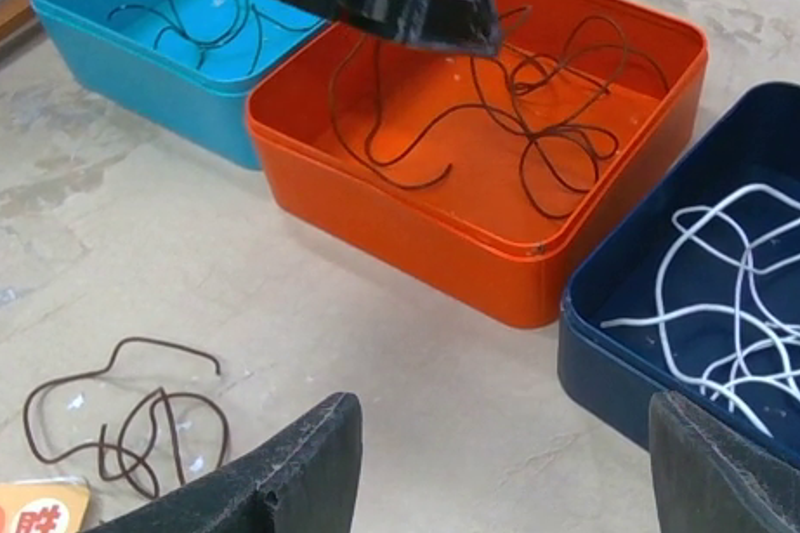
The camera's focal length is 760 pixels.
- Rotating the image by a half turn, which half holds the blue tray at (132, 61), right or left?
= right
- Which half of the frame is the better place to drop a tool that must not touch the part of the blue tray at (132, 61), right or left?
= right
